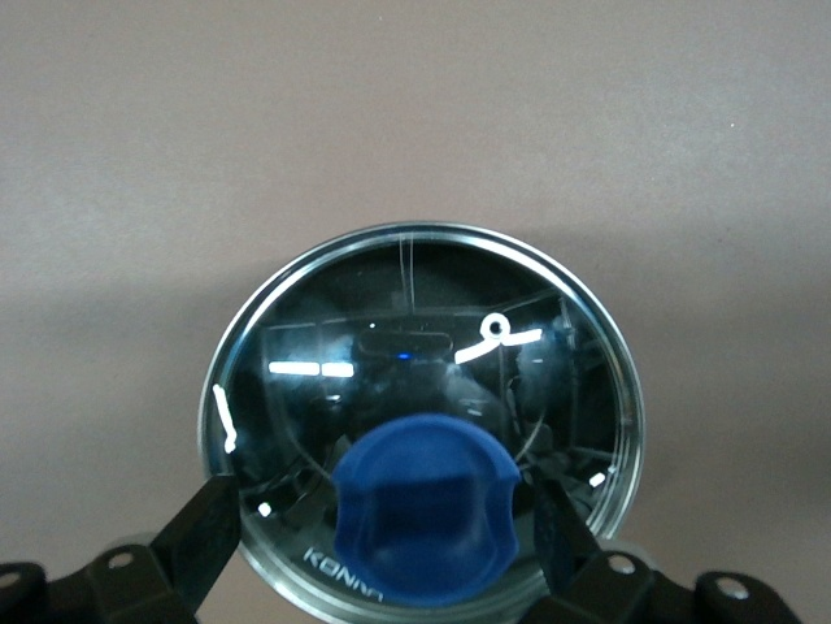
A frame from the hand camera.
- Need the vertical delta between the gripper's pointing axis and the blue knob in tool coordinates. Give it in millimeters.
= 14 up
- How far forward must the end effector still travel before its fingertips draw even with the lid at 403,321, in millimeters? Digits only.
= 43
- quick one: wrist camera frame, up or down for the fingers to point at the lid at 403,321
= up
- Is the blue knob positioned to the left or right of the gripper in this frame?
= right
- Need depth of the blue knob from the camera. Give it in millimeters. Digits only.
= 150
